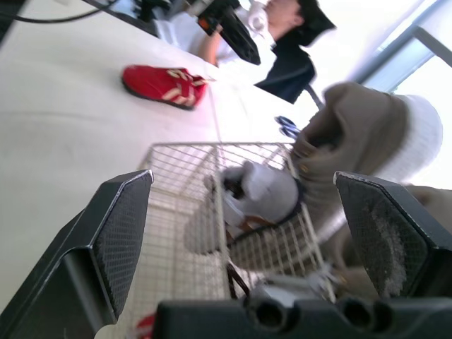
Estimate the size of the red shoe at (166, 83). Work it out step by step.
Physical span ≈ 15.2 cm
Edges: (123, 72), (203, 94)
Apparent span = √((203 − 123)² + (94 − 72)²) = 83 px
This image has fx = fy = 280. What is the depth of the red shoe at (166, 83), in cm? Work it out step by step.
Depth = focal length × physical span / apparent span = 280 × 15.2 / 83 = 51.3 cm
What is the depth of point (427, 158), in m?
0.25
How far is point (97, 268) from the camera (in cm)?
6.2
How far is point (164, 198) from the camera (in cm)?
40.4
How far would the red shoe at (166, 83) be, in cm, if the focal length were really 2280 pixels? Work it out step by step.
Depth = focal length × physical span / apparent span = 2280 × 15.2 / 83 = 417.5 cm
